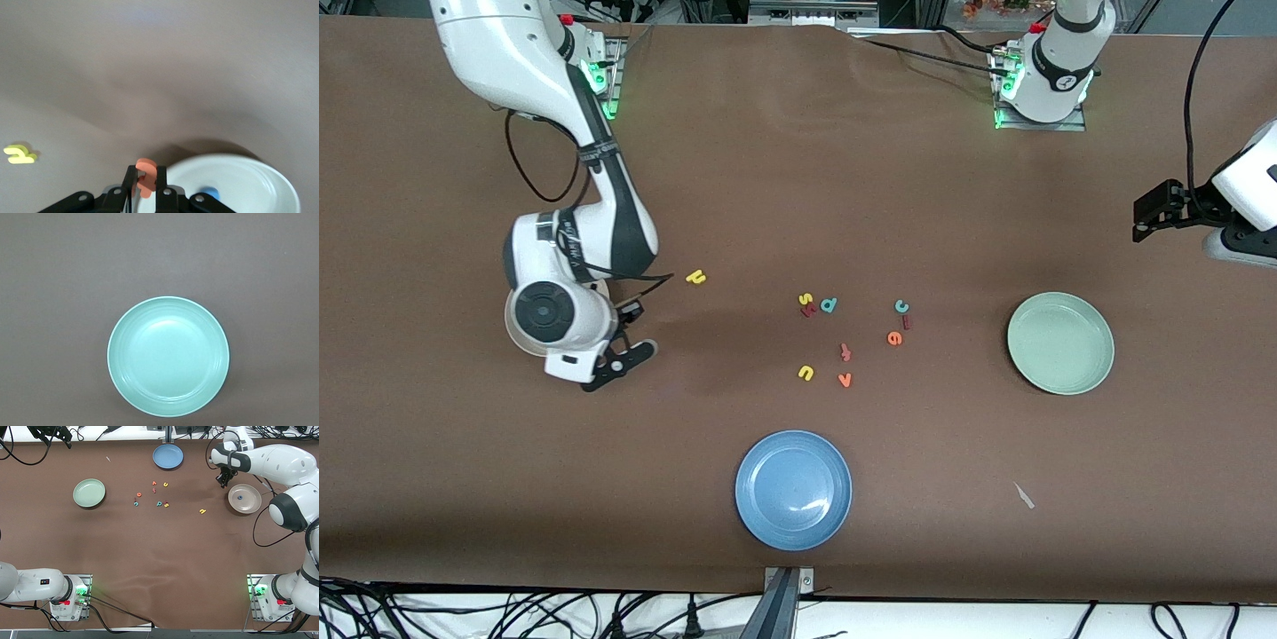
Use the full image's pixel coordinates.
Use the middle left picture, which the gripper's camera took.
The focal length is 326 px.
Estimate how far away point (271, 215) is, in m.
0.527
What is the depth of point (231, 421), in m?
0.572
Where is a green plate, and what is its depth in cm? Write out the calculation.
Pixel: (168, 356)
Edge pixels: (107, 356), (230, 356)
Size in the image = 230 - 107 = 123 px
Actual size ~ 19.9 cm
Distance from the camera = focal length * actual size / size in the image = 326 * 19.9 / 123 = 52.7 cm
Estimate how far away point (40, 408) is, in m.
0.559
